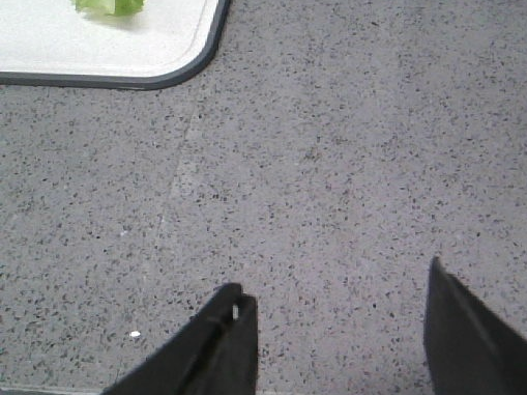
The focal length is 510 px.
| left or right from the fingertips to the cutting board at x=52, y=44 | left |
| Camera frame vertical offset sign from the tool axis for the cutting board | up |
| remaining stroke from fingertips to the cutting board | 0.291 meters |
